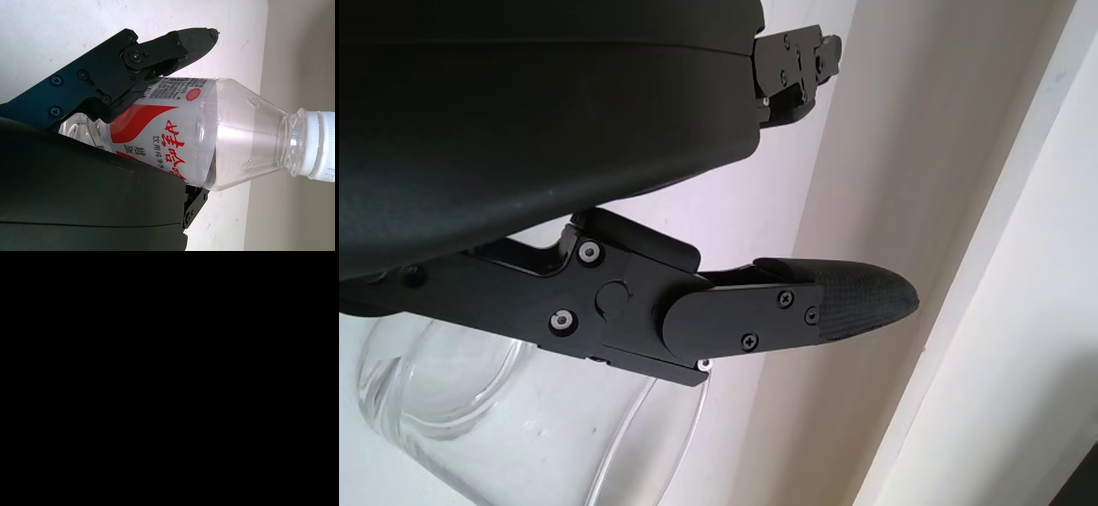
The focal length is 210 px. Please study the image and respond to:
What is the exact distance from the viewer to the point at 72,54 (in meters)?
0.174

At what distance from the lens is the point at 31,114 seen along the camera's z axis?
6.1 cm

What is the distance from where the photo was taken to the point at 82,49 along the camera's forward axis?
181 millimetres

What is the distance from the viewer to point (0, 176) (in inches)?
1.76
